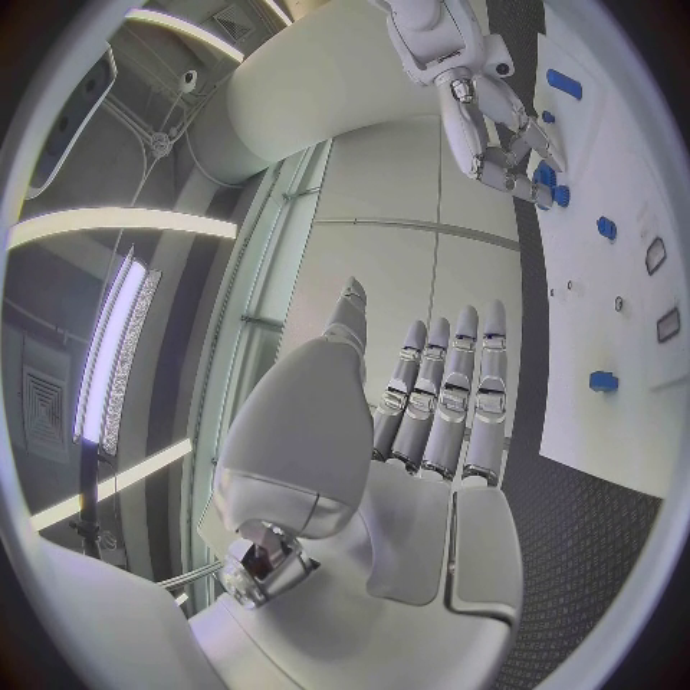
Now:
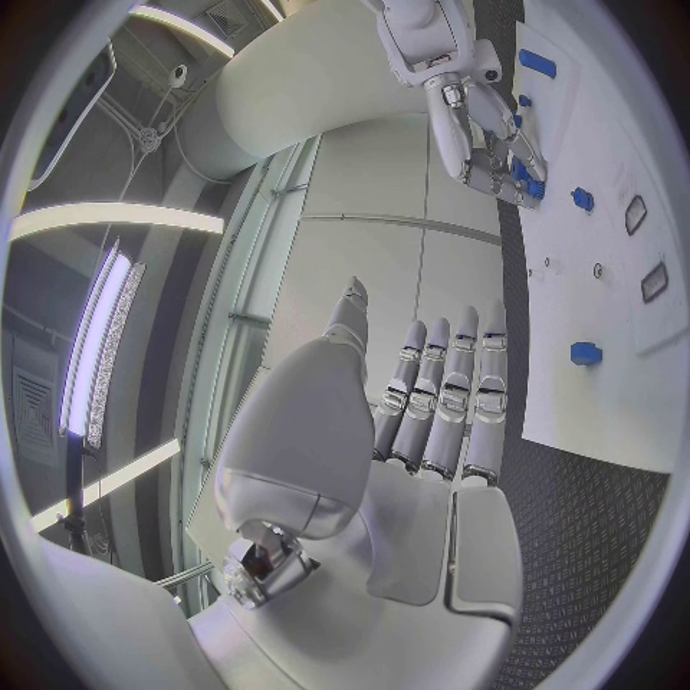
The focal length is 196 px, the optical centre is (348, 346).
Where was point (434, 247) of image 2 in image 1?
[448, 253]
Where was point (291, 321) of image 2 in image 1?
[304, 325]
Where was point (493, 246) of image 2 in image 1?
[511, 252]
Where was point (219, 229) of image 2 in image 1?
[230, 233]
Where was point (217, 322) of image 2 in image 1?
[230, 325]
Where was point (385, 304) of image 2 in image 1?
[399, 309]
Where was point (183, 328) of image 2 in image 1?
[196, 330]
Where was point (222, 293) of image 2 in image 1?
[234, 297]
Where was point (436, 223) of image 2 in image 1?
[451, 227]
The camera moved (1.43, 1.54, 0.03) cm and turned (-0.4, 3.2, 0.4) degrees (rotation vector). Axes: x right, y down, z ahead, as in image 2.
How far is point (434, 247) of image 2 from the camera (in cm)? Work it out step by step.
Match in image 1: (448, 253)
Lens distortion: too large to triangulate
Depth by eye ≈ 101.7 cm
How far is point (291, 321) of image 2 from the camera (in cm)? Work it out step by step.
Match in image 1: (304, 325)
Lens distortion: small
Without the rotation = (304, 325) rotated by (0.4, -3.2, -0.4) degrees = (292, 324)
Shift in y = 324 - 321 = 3 px, too small to triangulate
Depth by eye ≈ 127.4 cm
